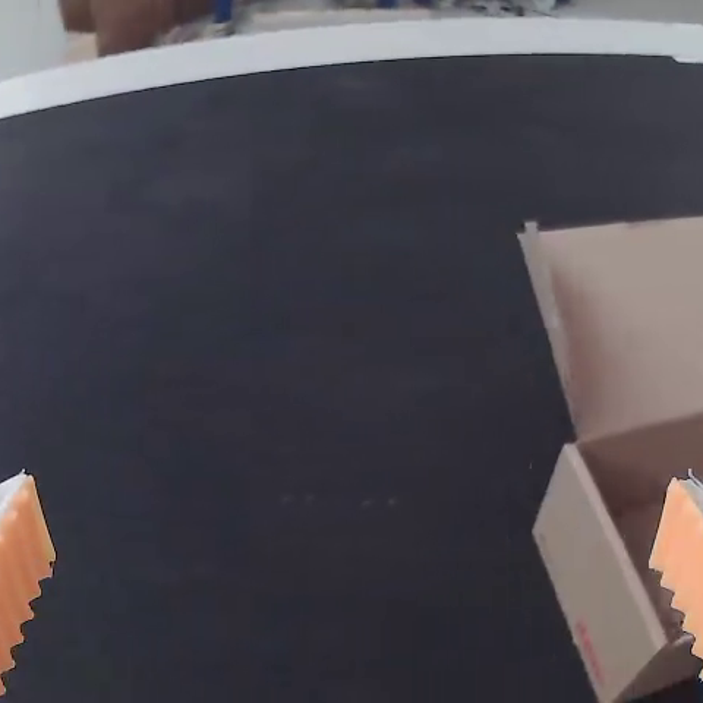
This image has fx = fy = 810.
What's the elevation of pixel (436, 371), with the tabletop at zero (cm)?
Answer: 0.0 centimeters.
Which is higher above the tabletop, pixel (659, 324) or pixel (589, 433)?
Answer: Pixel (659, 324).
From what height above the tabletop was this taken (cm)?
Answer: 40.0 centimeters.
